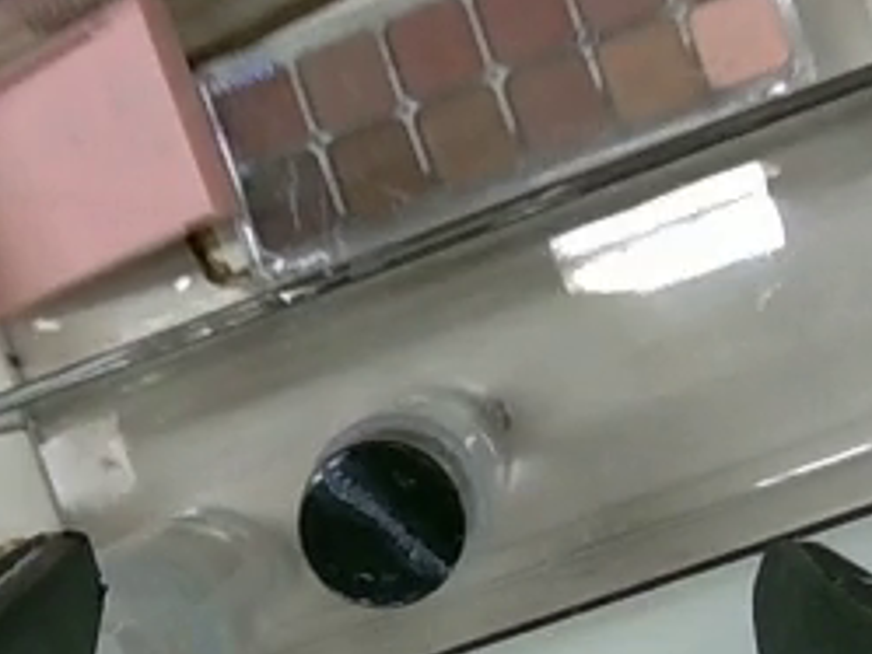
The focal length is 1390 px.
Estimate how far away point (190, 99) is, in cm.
29.8
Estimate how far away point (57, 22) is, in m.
0.303
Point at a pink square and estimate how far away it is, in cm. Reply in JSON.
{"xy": [75, 169], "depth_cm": 30.4}
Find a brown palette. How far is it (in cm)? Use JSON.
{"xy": [628, 33], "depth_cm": 29.9}
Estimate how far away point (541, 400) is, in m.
0.324
